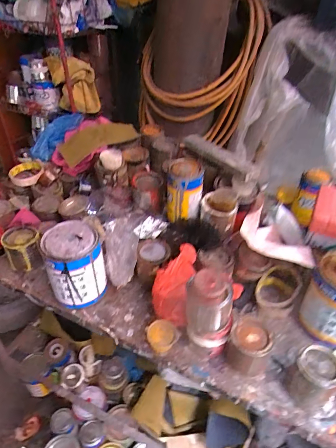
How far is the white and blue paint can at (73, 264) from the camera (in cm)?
60.9
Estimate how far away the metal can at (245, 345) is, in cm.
53.2
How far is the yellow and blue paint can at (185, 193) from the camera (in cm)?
68.3
